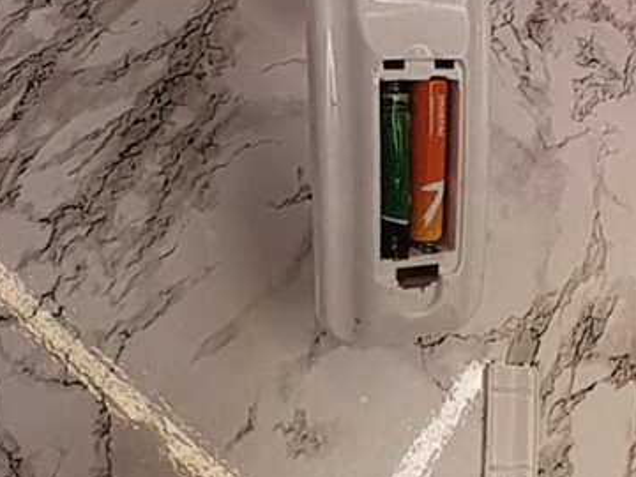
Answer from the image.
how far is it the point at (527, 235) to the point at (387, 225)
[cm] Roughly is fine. Approximately 12 cm.
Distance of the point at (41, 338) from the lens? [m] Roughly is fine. Approximately 0.18 m.
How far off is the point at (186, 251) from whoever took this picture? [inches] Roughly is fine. Maybe 8 in.
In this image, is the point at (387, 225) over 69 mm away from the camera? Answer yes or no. Yes.
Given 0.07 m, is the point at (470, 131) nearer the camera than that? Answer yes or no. No.
